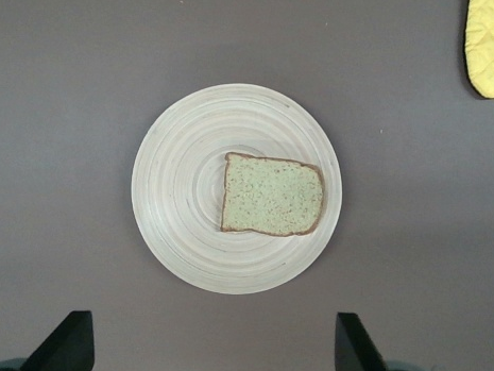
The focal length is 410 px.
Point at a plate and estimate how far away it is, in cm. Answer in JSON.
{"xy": [244, 118], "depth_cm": 59.9}
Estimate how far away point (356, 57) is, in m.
0.614
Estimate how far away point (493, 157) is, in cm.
61.6
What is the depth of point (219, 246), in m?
0.617
